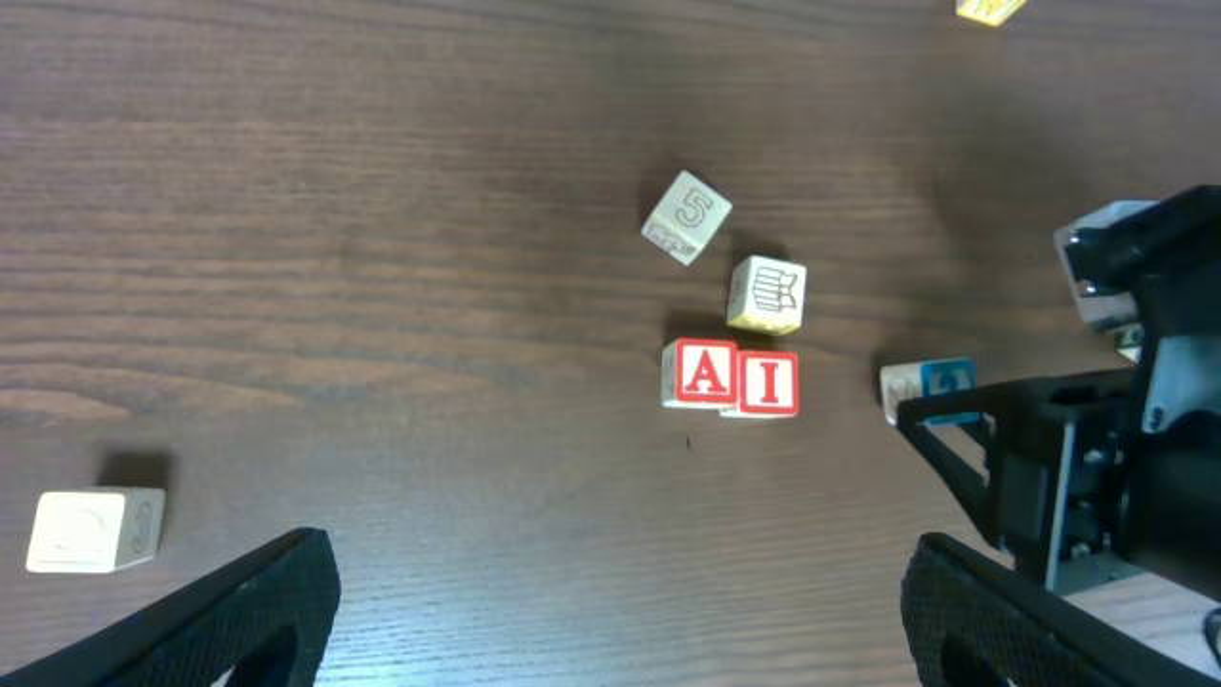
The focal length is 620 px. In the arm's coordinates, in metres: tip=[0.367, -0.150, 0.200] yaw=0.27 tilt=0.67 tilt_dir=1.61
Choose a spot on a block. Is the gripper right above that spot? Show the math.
Block: at (96, 535)
Going straight down, the gripper lands at: (535, 495)
Gap right in the picture ≈ -0.171 m
Gap up in the picture ≈ -0.014 m
Picture right, in the arm's axes = (cos(yaw), sin(yaw)) = (cos(0.27), sin(0.27)) = (0.964, 0.267)
Picture up, in the arm's axes = (-sin(yaw), cos(yaw)) = (-0.267, 0.964)
Move = gap right × picture right + gap up × picture up = -0.171 × (0.964, 0.267) + (-0.014) × (-0.267, 0.964) = (-0.161, -0.059) m
New position = tip + move = (0.367, -0.150) + (-0.161, -0.059) = (0.206, -0.209) m
Distance to move = √((-0.161)² + (-0.059)²) = 0.171 m
Lined up (within 0.02 m)? 0.171 ≥ 0.02, so no
